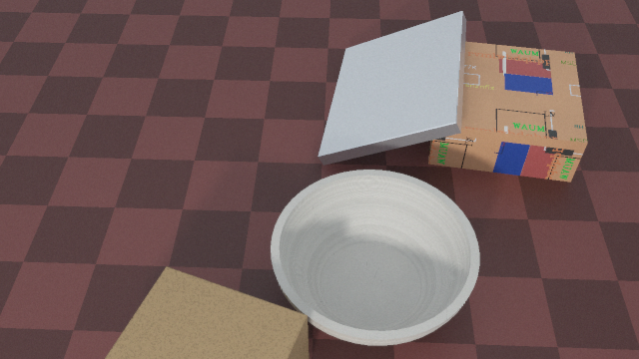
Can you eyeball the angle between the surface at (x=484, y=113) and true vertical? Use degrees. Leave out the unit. 90
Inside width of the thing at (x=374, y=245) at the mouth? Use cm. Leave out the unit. 10.4
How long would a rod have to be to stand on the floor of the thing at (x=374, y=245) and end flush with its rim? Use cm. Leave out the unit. 3.7
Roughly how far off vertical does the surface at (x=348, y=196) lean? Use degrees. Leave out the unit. 26
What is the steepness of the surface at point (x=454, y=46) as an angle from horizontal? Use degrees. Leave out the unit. 26
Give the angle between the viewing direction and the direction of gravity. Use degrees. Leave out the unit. 42
